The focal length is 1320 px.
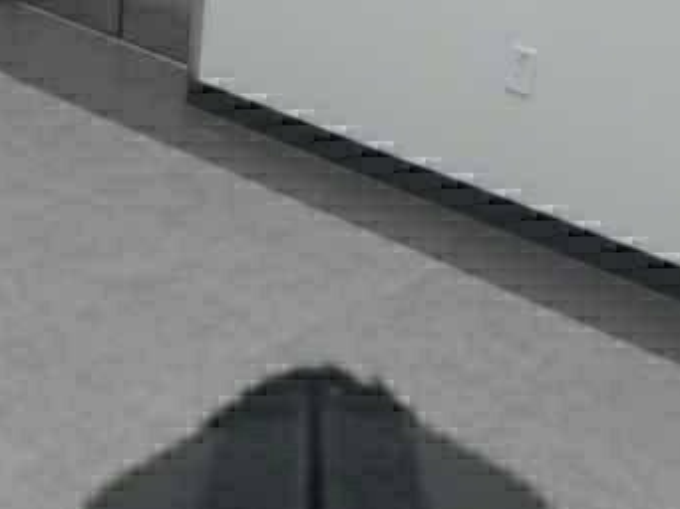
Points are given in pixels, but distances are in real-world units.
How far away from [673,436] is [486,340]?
44.7cm

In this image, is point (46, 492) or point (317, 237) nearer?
point (46, 492)

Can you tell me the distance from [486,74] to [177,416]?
1.36 m

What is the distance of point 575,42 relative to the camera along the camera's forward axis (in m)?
3.08

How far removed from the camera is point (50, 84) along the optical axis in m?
3.89

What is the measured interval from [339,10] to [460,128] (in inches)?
18.15

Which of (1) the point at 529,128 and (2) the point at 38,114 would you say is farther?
(2) the point at 38,114

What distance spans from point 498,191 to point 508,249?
0.18m

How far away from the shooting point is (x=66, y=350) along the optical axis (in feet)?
8.03

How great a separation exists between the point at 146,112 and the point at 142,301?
121.6cm

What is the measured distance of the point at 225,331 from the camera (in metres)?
2.60

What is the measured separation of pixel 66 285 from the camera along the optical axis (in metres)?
2.70

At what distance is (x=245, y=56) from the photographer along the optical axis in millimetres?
3701

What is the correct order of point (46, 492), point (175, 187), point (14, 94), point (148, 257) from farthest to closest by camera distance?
1. point (14, 94)
2. point (175, 187)
3. point (148, 257)
4. point (46, 492)

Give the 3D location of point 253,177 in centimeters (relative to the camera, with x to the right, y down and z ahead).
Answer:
(-22.5, -19.7, 341.4)

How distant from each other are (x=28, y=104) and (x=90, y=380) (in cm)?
154.5

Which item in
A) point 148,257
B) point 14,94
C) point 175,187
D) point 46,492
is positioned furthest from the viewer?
point 14,94

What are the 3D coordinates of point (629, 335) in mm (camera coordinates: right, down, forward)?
(626, 175, 2844)

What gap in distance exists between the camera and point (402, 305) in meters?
2.81

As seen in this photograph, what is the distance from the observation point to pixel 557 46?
3107 millimetres

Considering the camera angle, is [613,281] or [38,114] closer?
[613,281]

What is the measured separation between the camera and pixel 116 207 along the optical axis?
10.181ft

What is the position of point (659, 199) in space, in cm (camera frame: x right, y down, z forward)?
(73.2, -12.5, 303.8)
